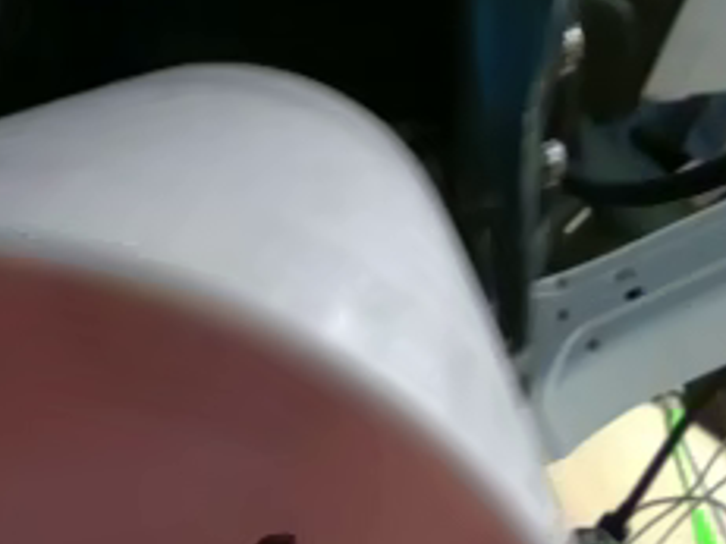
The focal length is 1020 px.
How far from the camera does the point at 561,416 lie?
0.412 meters

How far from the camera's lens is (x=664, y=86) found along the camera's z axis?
0.946 feet

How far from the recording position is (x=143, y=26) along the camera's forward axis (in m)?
0.162

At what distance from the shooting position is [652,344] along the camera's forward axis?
0.400 metres

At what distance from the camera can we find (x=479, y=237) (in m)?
0.136

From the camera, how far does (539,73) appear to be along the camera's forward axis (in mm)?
136

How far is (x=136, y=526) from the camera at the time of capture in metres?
0.130

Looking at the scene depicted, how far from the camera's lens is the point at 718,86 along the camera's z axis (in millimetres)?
297

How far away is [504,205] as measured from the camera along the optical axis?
134 mm
